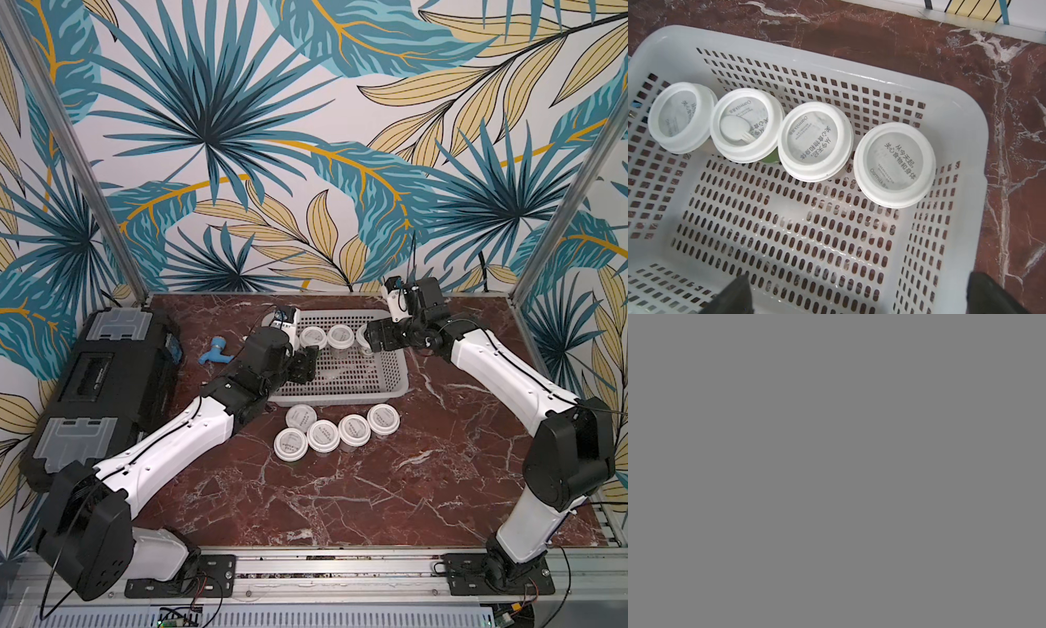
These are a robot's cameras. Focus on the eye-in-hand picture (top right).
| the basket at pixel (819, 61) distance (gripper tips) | 17.6 centimetres. |
